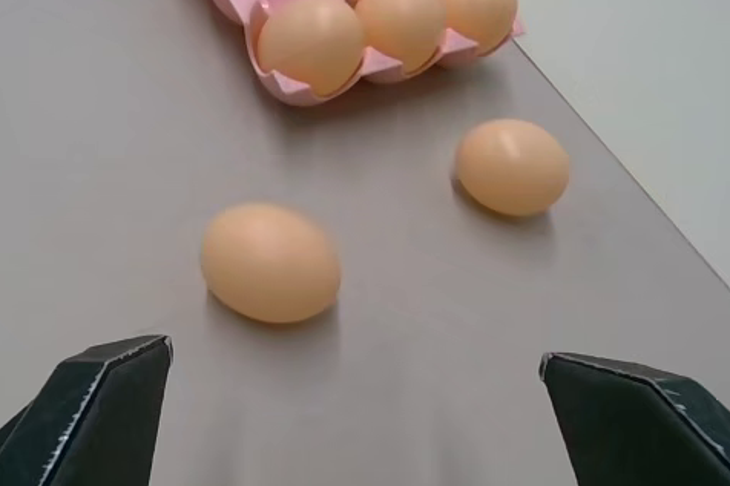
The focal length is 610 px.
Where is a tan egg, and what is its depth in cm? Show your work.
Pixel: (512, 166)
Endpoints: (456, 167), (569, 167)
Size in the image = 569 − 456 = 113 px
Actual size ≈ 4.7 cm
Depth = focal length × actual size / size in the image = 610 × 4.7 / 113 = 25.4 cm
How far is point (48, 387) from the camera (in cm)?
7.1
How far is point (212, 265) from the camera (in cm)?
19.9
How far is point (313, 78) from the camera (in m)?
0.250
